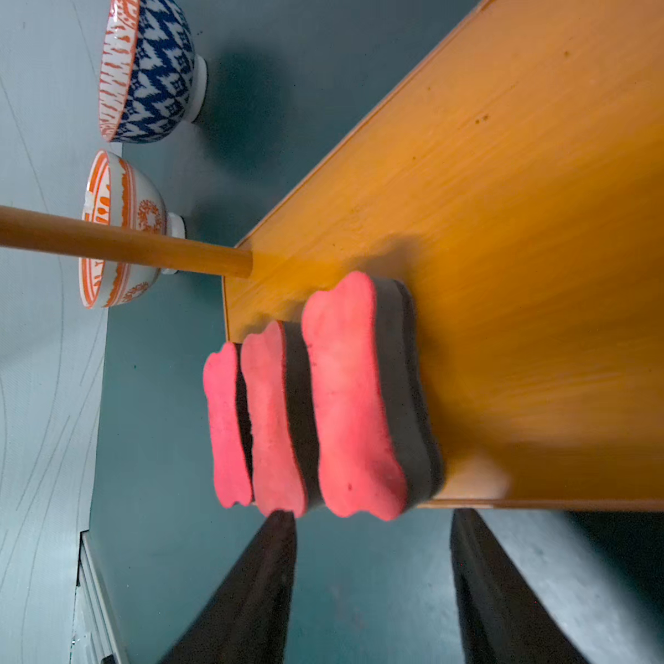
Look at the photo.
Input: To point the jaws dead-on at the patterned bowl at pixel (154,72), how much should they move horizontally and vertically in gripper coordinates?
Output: left by 14.4 cm / up by 11.8 cm
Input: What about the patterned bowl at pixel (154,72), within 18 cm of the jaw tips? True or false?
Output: false
